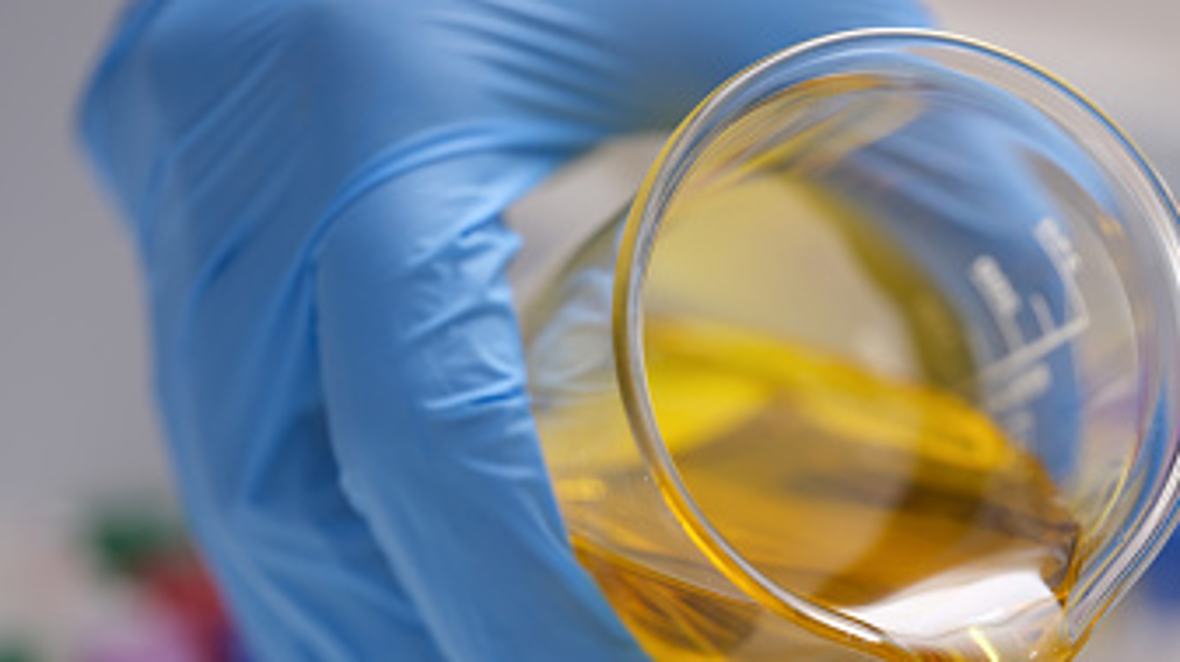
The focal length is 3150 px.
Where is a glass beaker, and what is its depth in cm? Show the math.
Location: (877, 376)
Opposite edges: (632, 621), (1122, 138)
Size in pixels = sqrt((1122 - 632)^2 + (621 - 138)^2) = 688 px
Physical size ≈ 8.0 cm
Depth = focal length * physical size / size in pixels = 3150 * 8.0 / 688 = 36.6 cm
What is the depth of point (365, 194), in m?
0.386
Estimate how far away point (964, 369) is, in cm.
38.2
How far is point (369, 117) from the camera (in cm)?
38.6
